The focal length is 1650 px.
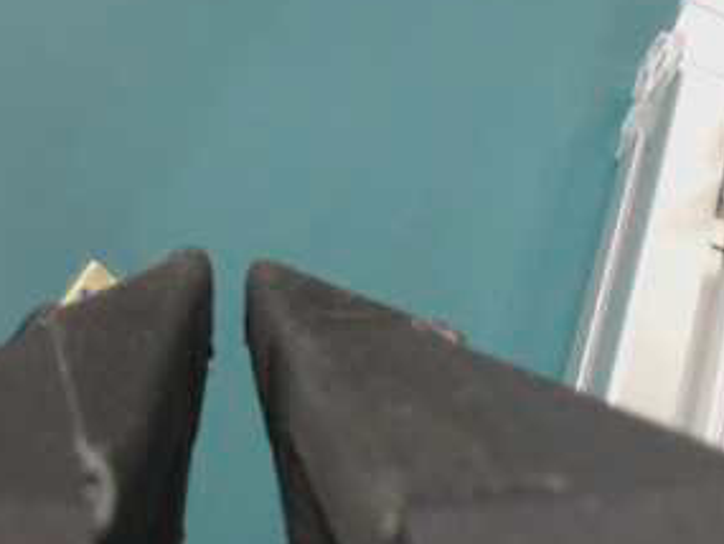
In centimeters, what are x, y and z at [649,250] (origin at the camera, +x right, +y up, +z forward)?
(4.7, 0.4, 27.4)

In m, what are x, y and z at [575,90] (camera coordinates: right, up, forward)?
(0.042, 0.036, 0.330)

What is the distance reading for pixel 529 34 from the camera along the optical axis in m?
0.337

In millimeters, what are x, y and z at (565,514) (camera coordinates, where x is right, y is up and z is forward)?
(10, -12, 81)

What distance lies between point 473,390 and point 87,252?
0.177m

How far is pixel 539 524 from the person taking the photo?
3.16 inches

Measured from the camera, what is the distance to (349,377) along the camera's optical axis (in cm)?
10.7

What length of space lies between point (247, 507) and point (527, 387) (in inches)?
6.05

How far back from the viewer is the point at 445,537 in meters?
0.079

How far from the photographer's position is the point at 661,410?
0.257m

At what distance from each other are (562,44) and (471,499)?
0.264m

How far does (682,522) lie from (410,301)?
20.4cm

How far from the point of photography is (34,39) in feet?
0.976

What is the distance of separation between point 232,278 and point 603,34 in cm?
11.0

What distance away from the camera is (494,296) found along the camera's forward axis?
0.291m

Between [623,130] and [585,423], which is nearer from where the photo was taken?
[585,423]

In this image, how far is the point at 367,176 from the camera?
300mm

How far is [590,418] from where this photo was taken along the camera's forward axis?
96mm

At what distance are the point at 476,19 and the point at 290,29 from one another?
4.1cm
